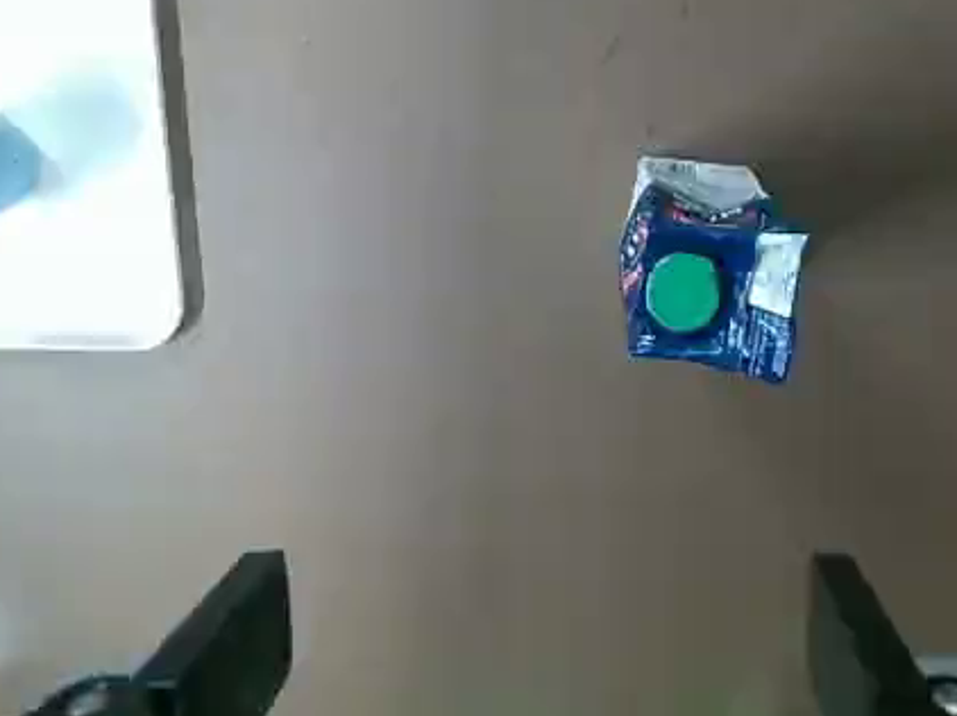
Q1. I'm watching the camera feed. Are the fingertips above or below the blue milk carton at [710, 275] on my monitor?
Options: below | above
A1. below

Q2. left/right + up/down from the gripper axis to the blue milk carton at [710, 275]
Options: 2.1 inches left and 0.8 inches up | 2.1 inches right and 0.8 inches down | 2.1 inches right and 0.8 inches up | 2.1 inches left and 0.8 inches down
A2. 2.1 inches right and 0.8 inches up

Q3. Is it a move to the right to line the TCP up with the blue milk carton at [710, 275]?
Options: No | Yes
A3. Yes

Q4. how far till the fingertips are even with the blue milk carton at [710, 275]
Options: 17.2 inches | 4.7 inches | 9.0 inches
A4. 9.0 inches

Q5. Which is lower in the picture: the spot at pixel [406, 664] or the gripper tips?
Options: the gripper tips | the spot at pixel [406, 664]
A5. the spot at pixel [406, 664]

